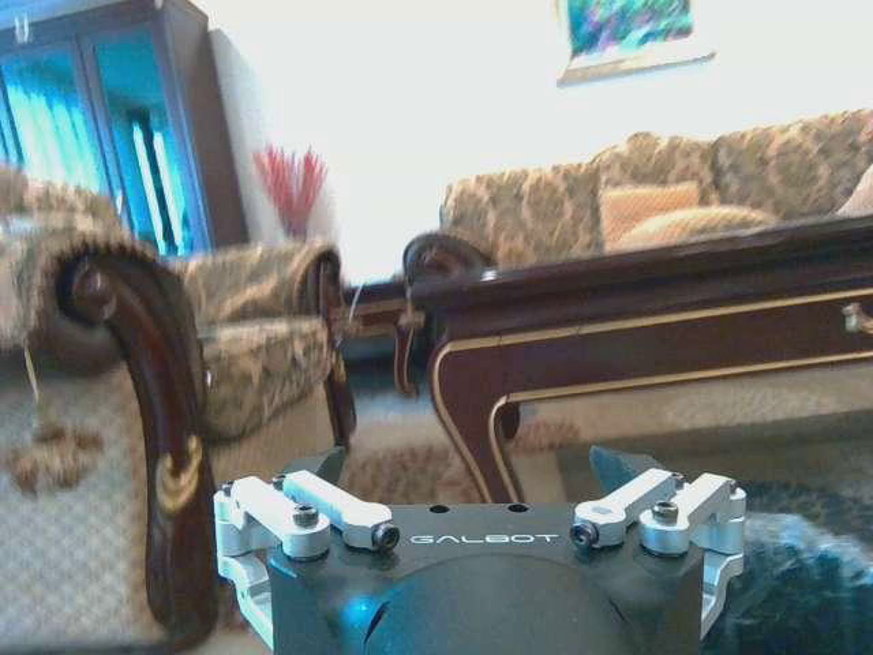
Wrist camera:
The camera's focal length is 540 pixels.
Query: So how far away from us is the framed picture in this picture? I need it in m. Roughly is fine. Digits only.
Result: 2.74
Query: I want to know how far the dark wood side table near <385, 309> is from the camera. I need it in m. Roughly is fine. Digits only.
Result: 2.21
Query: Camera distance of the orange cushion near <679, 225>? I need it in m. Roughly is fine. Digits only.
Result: 1.98
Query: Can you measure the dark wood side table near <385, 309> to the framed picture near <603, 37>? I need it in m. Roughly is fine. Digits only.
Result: 1.85
